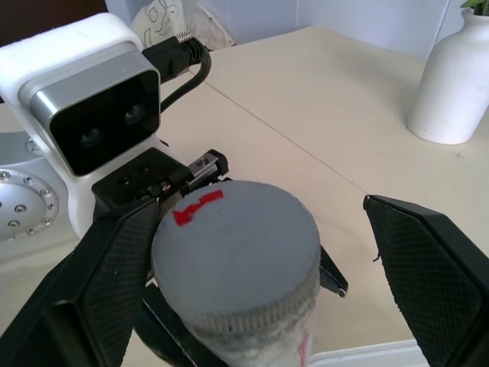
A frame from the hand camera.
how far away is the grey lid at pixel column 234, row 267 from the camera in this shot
7.6 centimeters

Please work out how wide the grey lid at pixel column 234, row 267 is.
4.6 centimeters

